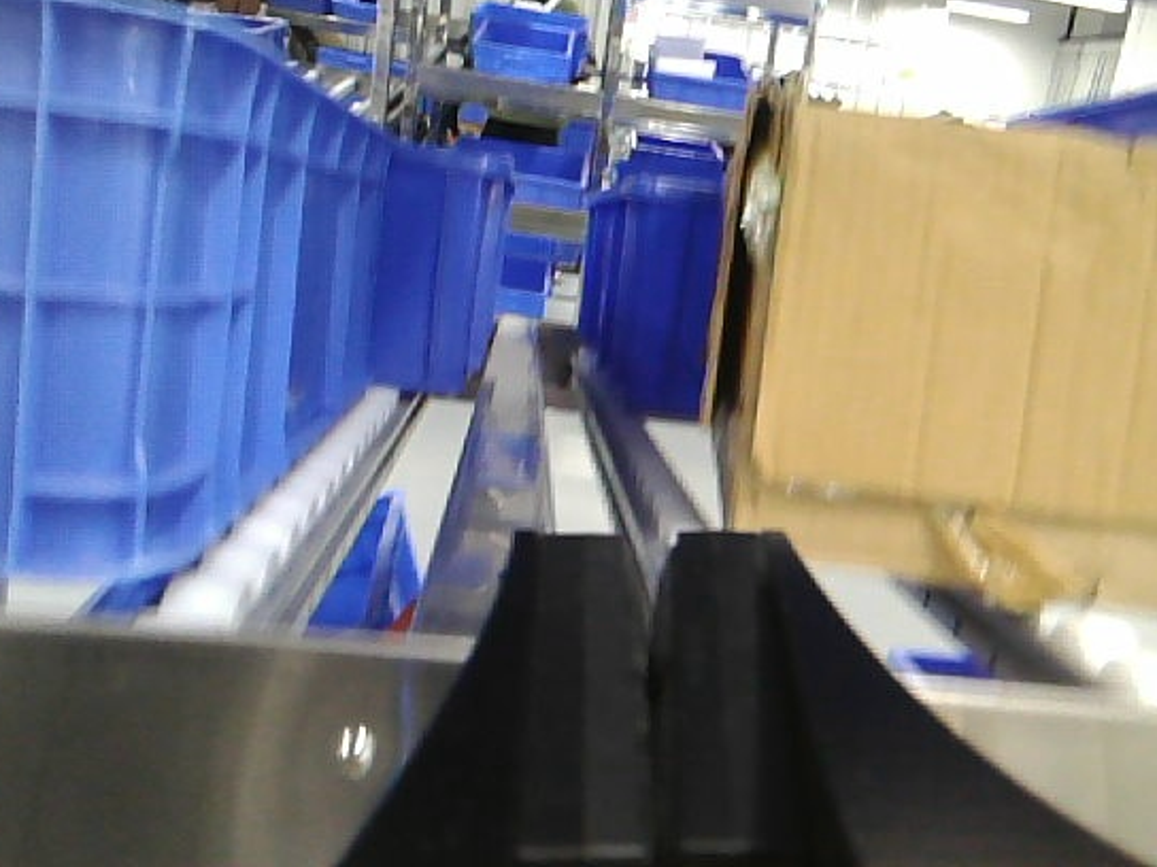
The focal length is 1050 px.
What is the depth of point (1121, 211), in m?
0.41
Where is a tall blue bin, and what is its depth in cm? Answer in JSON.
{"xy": [656, 230], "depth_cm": 72.8}
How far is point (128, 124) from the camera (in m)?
0.28
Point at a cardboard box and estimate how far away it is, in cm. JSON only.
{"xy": [1053, 336], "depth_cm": 41.4}
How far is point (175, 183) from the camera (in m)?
0.29
